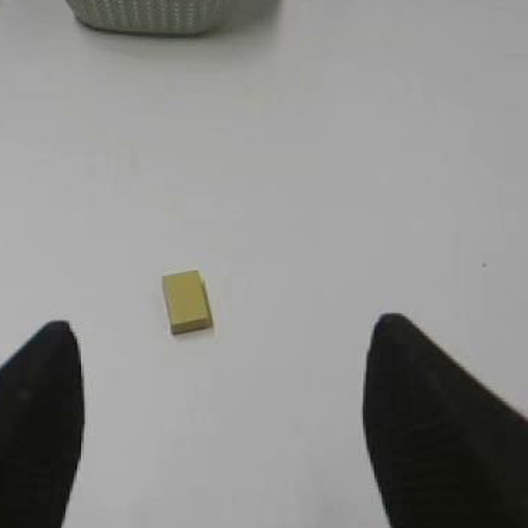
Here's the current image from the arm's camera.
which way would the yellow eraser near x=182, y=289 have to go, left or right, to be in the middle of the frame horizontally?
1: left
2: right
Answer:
2: right
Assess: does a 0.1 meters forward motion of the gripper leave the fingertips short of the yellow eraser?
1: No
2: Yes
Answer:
2: Yes
